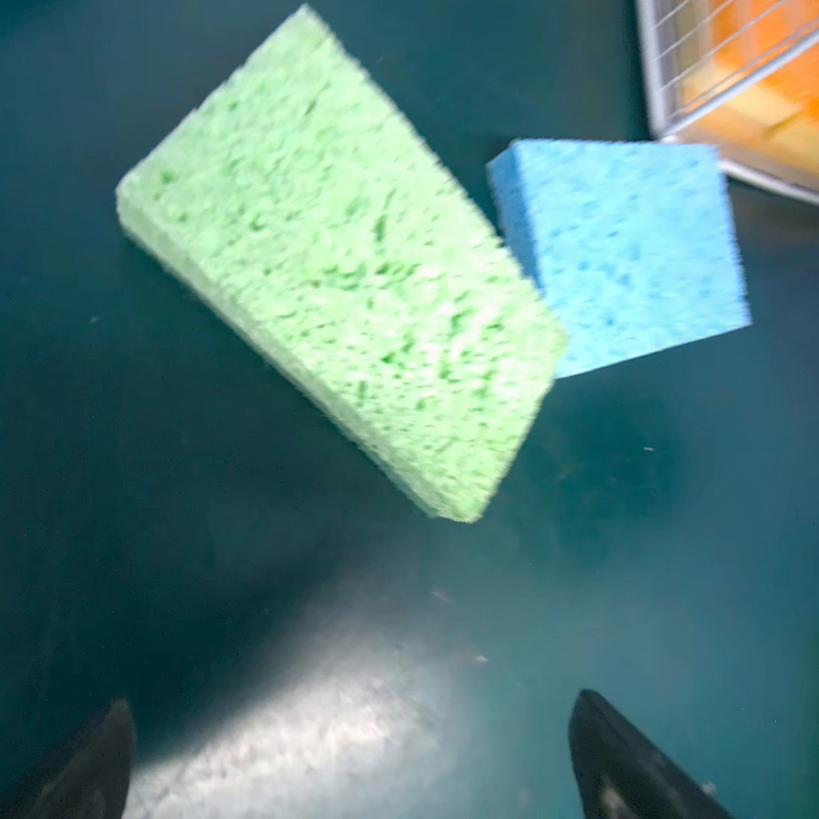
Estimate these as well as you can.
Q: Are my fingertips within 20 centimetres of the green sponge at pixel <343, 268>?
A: Yes.
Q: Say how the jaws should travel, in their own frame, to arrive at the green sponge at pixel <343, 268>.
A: 0.1 centimetres left, then 7.1 centimetres up, then 5.9 centimetres forward.
